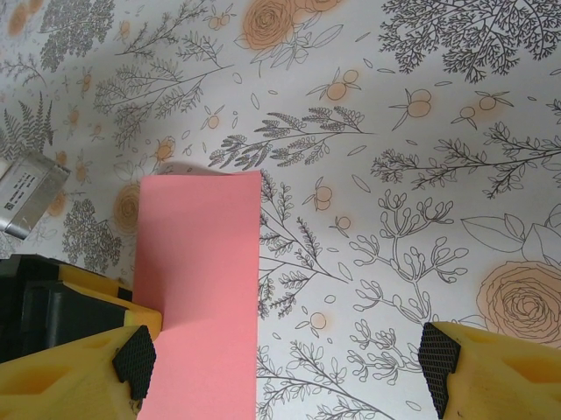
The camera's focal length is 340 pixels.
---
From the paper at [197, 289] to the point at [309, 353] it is 3 inches.
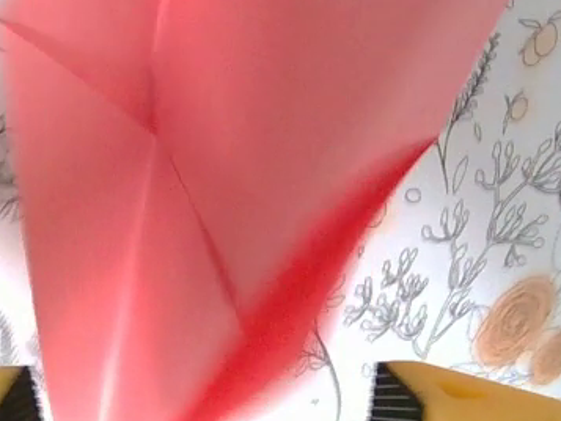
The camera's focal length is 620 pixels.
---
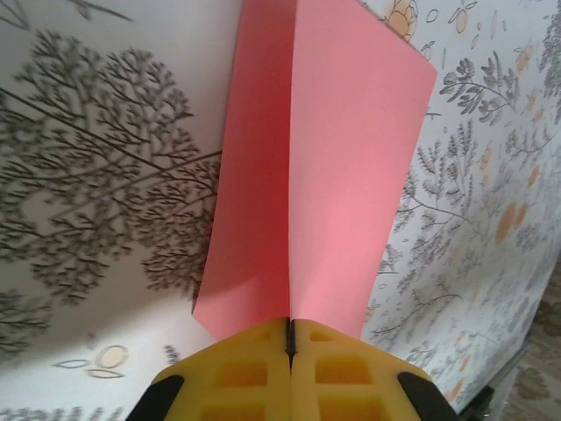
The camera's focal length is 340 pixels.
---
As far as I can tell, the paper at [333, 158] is 4 inches from the camera.
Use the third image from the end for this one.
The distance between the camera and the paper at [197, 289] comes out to 9 inches.
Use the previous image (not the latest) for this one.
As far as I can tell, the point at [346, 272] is 7 inches from the camera.
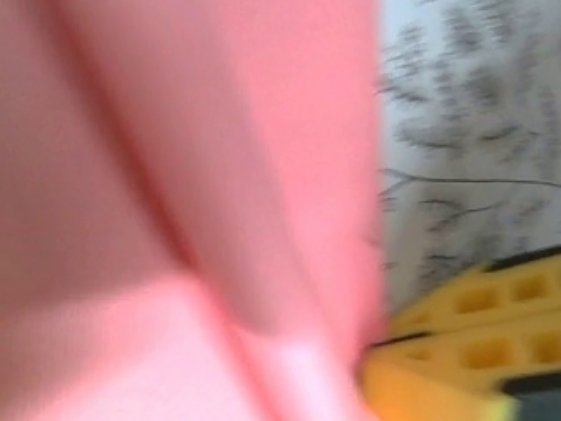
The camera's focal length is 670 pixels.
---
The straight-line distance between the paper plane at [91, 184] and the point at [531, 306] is 4 inches.
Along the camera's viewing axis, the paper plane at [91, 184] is 4 inches out.
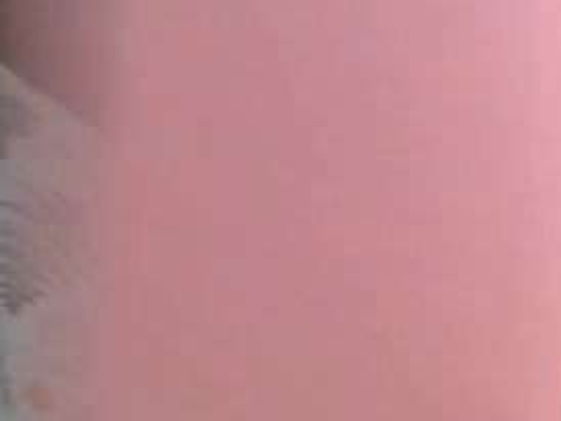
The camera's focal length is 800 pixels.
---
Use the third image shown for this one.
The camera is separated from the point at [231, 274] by 4 inches.
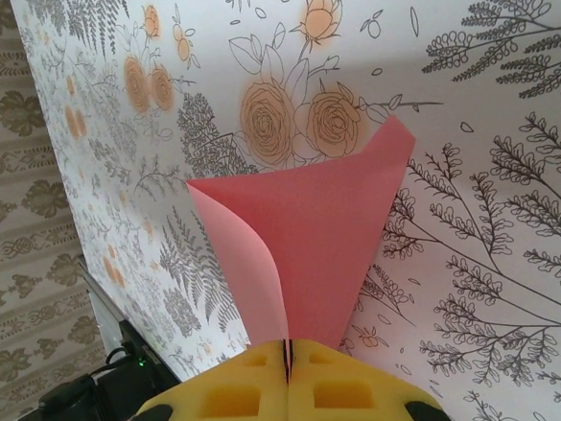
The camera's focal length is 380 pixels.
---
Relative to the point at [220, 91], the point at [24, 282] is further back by 18 inches.
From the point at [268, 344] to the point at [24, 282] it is 28 inches.
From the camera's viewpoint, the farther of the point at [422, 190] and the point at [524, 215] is the point at [422, 190].
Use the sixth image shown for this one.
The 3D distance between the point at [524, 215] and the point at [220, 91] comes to 6 inches.
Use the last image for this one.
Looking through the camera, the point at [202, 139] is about 9 inches away.
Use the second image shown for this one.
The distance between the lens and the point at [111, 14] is 4 inches.
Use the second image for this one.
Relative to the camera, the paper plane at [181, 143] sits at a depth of 5 inches.
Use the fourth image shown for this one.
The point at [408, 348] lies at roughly 6 inches from the camera.
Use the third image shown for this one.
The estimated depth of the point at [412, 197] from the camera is 7 inches.
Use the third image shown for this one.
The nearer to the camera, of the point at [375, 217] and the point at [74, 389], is the point at [74, 389].
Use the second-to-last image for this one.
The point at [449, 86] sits 3 inches from the camera.
